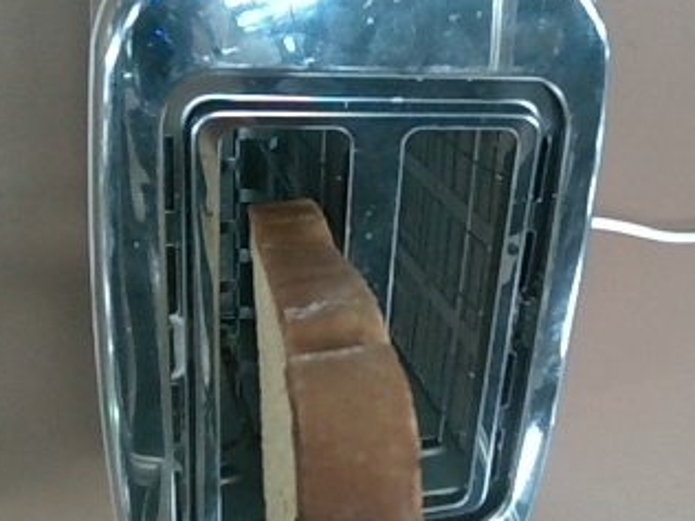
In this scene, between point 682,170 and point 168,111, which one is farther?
point 682,170

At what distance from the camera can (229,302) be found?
0.259 m

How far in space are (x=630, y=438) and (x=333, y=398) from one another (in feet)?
1.633

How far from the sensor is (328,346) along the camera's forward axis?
14.0 cm

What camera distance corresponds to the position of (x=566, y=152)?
259 millimetres

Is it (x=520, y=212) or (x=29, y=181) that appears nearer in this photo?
(x=520, y=212)

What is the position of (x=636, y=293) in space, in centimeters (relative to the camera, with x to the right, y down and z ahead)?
(18.3, 2.1, 52.5)

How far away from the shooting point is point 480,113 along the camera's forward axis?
247 mm

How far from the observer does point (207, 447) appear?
0.270 meters

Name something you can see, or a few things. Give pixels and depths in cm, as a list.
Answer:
- bread (333, 414): 12.7 cm

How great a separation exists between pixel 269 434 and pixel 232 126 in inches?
3.32

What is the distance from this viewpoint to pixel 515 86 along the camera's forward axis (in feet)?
0.804

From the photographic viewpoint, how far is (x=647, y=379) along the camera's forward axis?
21.92 inches

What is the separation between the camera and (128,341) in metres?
0.247

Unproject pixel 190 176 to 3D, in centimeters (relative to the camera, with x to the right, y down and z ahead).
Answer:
(-4.2, -2.3, 23.3)

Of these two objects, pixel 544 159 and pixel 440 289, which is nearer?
pixel 544 159

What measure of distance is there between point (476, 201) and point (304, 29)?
0.090m

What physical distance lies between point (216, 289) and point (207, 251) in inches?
0.52
